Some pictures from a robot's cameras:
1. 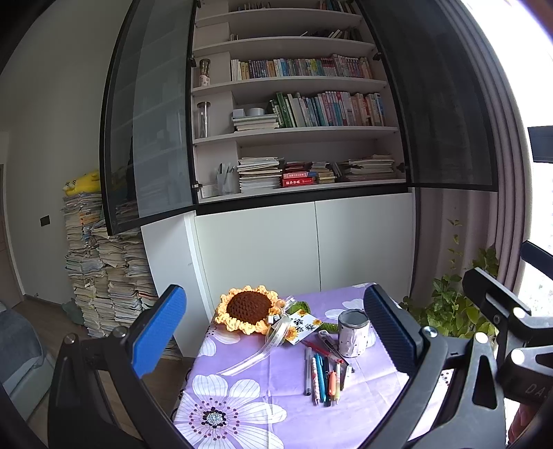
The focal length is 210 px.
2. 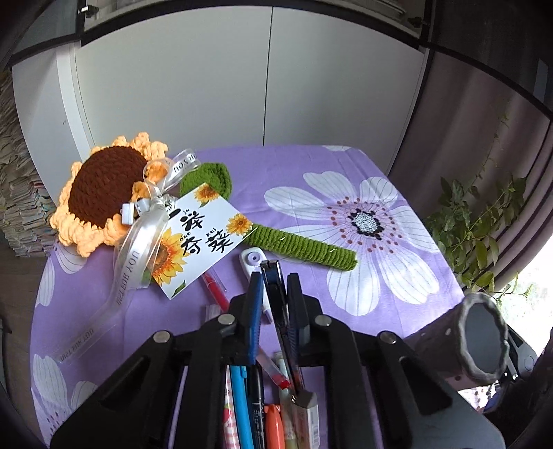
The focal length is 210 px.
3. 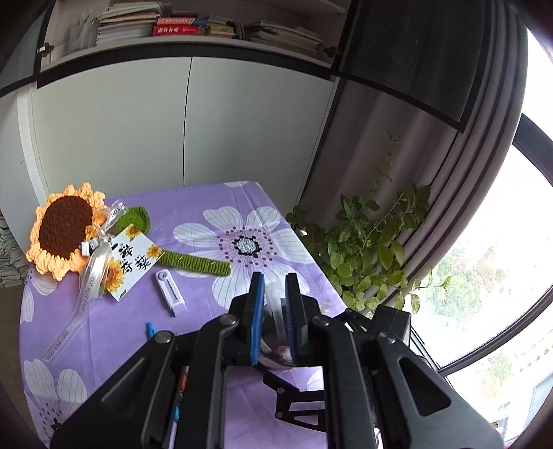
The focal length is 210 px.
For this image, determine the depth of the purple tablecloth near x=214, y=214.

~42.6 cm

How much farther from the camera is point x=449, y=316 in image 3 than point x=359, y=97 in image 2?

23.5 cm

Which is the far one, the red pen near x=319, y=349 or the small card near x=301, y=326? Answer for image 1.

the small card

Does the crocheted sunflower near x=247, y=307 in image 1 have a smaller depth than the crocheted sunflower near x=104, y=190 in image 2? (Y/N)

N

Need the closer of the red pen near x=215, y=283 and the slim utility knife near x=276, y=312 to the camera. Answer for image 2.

the slim utility knife

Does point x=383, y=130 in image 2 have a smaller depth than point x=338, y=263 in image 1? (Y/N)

Y

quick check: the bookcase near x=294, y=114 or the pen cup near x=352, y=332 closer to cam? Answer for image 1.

the pen cup

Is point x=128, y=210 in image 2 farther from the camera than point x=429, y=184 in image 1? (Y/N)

N

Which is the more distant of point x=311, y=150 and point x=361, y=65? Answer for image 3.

point x=311, y=150

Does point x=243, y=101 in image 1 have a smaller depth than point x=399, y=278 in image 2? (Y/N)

N

